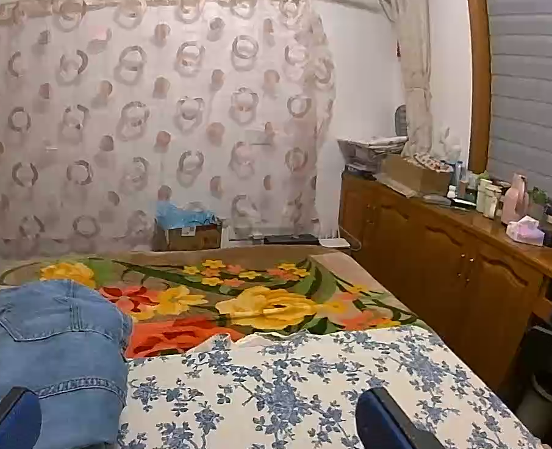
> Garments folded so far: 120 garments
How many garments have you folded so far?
120 garments
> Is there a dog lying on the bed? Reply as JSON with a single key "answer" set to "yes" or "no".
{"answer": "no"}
> I'd like to know the distance between the wooden cabinet at (481, 268) and the flowered blanket at (255, 299). Give it in m.
approximately 1.00 metres
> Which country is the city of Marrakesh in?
Morocco
> What's the z-distance of the flowered blanket at (255, 299) from the camera? Give it in m.
approximately 1.21 metres
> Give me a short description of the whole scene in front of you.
You are facing a bed covered with floral fabrics, with some blue denim clothing lying on the left. Behind it hangs a pale curtain patterned with rings, and along the right runs a row of brown wooden cabinets with bottles, boxes and other items on top.
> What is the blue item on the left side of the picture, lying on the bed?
A piece of denim clothing
> What's the distance from my viewpoint to the wooden cabinet at (481, 268)? Give it in m.
approximately 1.46 metres
